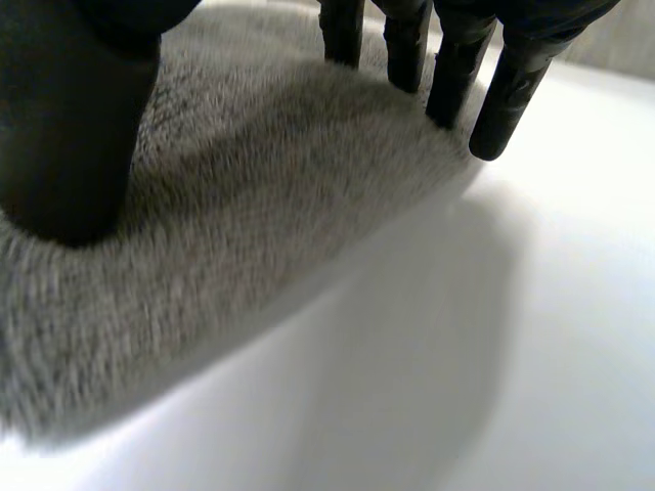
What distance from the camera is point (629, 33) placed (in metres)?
0.488

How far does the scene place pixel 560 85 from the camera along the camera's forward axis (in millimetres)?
391

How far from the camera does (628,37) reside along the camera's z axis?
49.0cm

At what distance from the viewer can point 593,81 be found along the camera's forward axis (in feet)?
1.452
